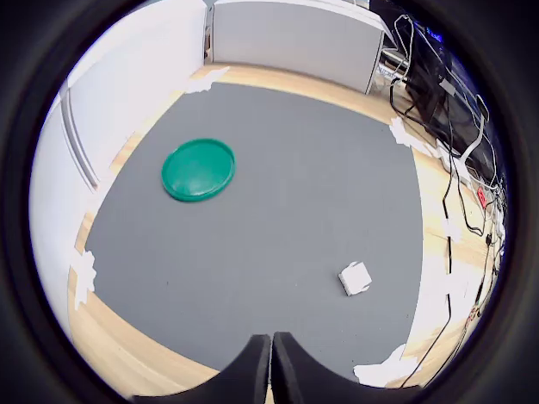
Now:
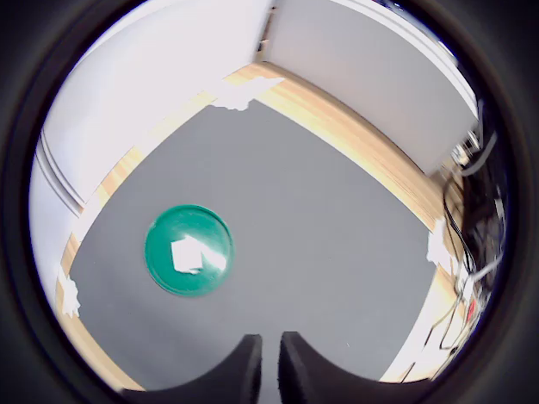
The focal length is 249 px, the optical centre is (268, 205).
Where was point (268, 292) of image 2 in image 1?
[271, 179]
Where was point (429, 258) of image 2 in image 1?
[398, 142]
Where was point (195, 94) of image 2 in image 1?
[170, 92]
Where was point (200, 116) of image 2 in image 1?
[180, 101]
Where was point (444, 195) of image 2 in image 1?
[392, 104]
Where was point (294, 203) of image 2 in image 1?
[267, 124]
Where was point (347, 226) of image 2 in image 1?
[313, 128]
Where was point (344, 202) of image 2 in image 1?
[304, 116]
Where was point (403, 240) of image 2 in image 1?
[365, 131]
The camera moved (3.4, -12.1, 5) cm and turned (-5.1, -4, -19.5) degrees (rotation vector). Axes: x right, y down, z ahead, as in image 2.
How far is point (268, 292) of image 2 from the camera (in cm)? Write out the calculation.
In image 1: (271, 179)
Lens distortion: too large to triangulate
Depth ≈ 20.5 cm
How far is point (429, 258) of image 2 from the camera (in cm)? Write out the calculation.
In image 1: (398, 142)
Lens distortion: too large to triangulate
Depth ≈ 24.3 cm
